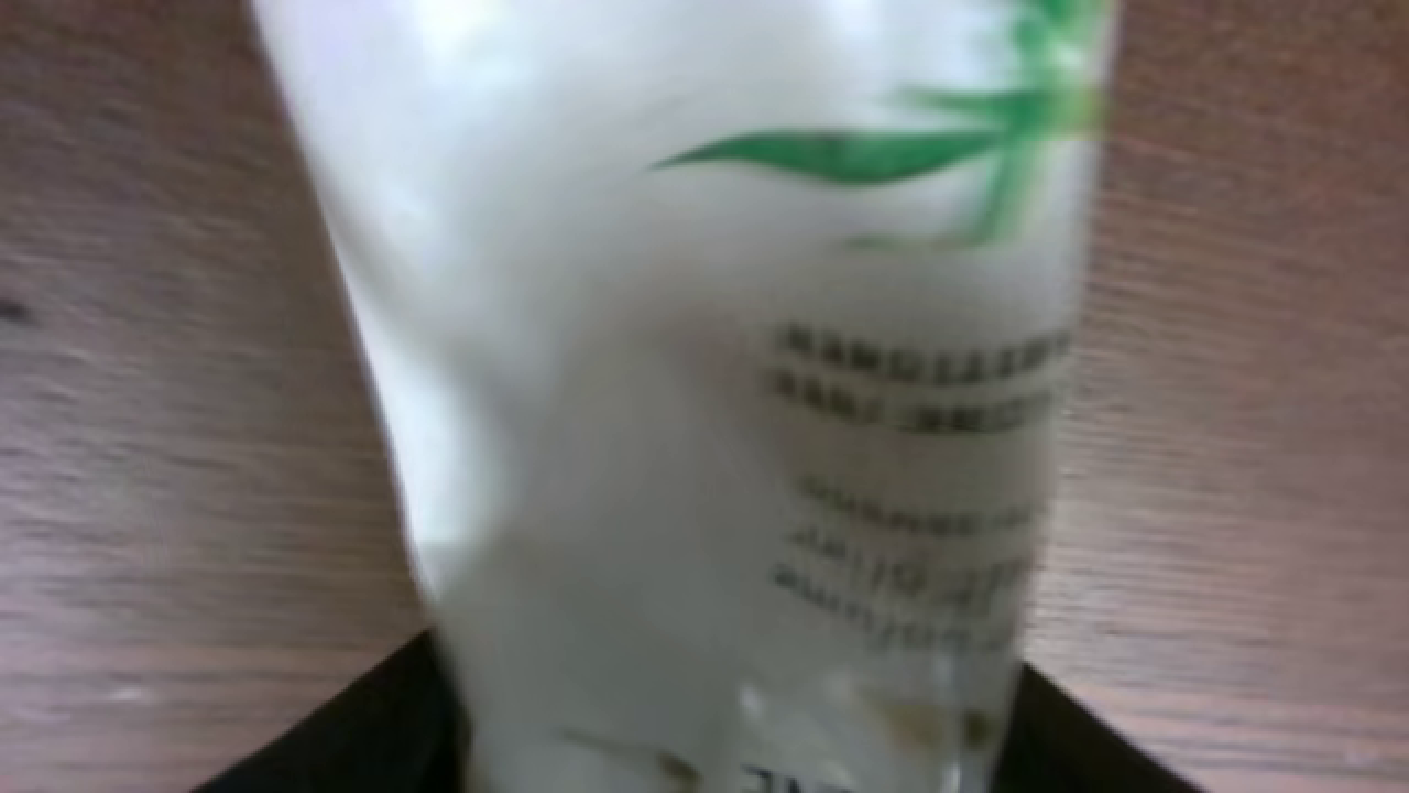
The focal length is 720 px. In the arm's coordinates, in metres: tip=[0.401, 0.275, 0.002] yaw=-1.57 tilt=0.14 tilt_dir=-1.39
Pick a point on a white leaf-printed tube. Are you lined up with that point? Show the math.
White leaf-printed tube: pixel (707, 216)
Spot straight below the gripper: (690, 623)
Gap right in the image: about 0.001 m
Gap up in the image: about 0.057 m
Image right, in the arm's axes = (cos(yaw), sin(yaw)) = (cos(-1.57), sin(-1.57)) = (0.001, -1.000)
Image up, in the arm's axes = (-sin(yaw), cos(yaw)) = (1.000, 0.001)
Move = gap right * image right + gap up * image up = 0.001 * (0.001, -1.000) + 0.057 * (1.000, 0.001) = (0.057, -0.001) m
New position = tip + move = (0.401, 0.275) + (0.057, -0.001) = (0.458, 0.274) m
Length of the move = sqrt(0.057^2 + (-0.001)^2) = 0.057 m
Lined up (within 0.02 m)? 0.057 >= 0.02, so no
